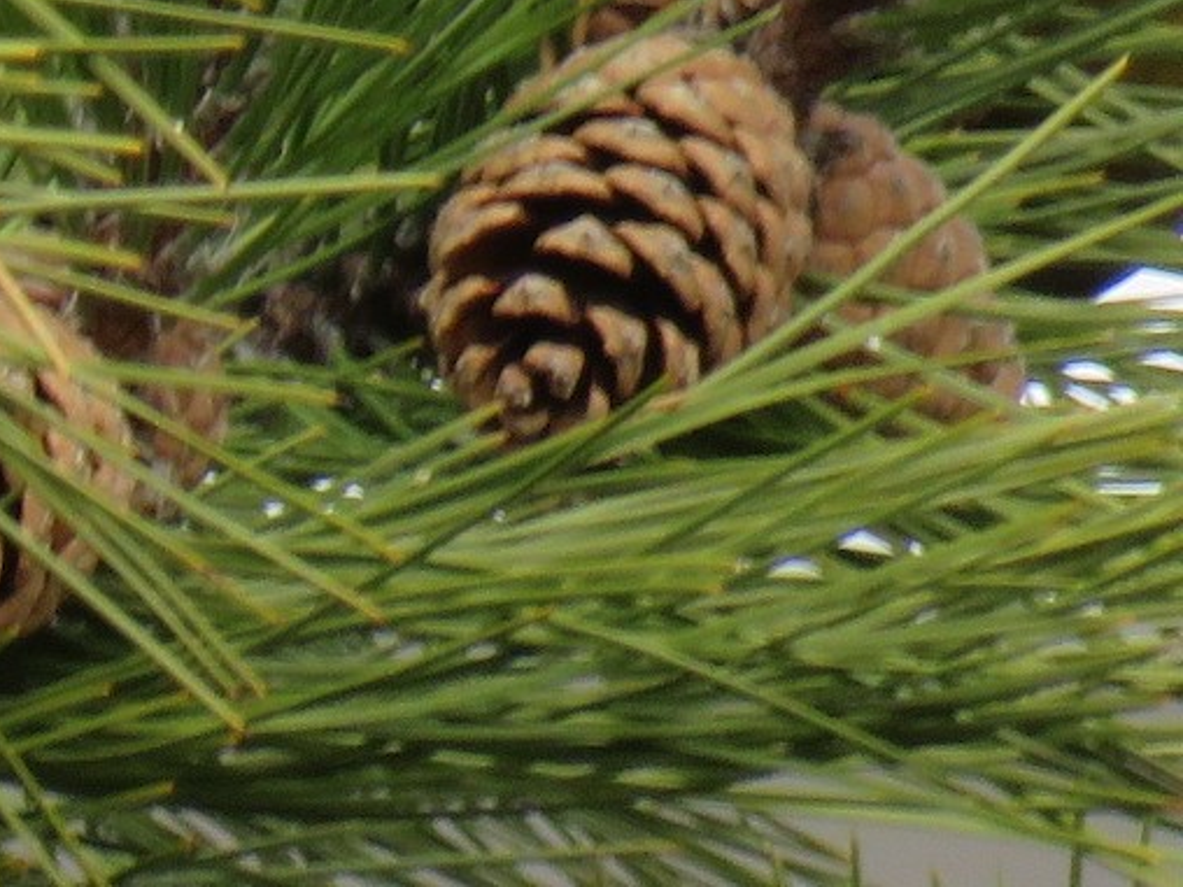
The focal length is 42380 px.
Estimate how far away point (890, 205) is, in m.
4.275
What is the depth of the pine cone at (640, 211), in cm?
425.5
